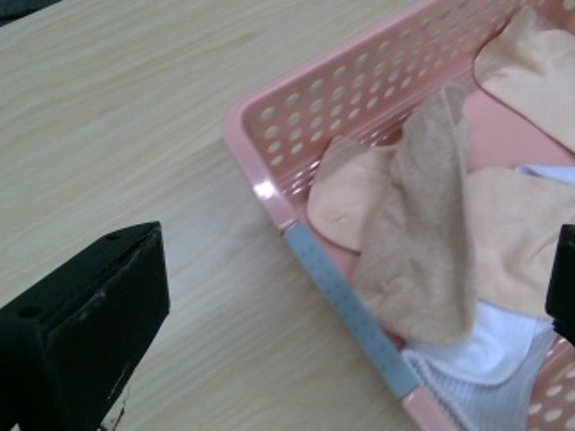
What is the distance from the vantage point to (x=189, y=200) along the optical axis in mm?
261

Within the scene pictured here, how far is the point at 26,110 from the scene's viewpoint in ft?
0.954

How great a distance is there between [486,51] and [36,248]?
0.335 m

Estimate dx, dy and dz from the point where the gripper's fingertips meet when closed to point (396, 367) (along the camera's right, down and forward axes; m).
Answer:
(0.021, 0.050, 0.031)

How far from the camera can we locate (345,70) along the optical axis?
0.206 meters

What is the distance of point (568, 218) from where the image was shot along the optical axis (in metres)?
0.207

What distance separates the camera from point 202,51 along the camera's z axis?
0.301 m

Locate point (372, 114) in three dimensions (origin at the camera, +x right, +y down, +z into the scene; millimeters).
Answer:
(59, -70, 263)

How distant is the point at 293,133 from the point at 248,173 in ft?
0.215

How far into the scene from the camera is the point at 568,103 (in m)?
0.262

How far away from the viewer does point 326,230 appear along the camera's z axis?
0.241m

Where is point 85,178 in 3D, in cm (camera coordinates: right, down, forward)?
(-13.4, -2.4, 27.1)

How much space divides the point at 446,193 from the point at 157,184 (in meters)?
0.183

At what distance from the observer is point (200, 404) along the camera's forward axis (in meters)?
0.221

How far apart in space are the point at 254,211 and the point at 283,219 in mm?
93

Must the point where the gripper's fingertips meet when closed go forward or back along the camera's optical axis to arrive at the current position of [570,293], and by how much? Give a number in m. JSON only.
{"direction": "back", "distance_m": 0.034}

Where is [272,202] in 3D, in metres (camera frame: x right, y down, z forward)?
(-0.006, -0.006, 0.168)

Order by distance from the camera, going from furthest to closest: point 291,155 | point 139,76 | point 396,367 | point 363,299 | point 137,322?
point 139,76 → point 291,155 → point 363,299 → point 396,367 → point 137,322

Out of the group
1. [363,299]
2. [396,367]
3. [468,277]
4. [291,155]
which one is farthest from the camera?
[291,155]

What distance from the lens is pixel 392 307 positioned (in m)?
0.208

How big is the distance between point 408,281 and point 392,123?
11.7 centimetres

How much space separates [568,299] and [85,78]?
32.4 centimetres

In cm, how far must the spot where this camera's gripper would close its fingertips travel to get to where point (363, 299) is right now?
11.7

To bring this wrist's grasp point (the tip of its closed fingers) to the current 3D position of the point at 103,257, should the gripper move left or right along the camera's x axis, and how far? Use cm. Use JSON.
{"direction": "left", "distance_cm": 5.4}

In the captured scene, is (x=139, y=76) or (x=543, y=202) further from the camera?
(x=139, y=76)

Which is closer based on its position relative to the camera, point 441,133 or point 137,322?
point 137,322
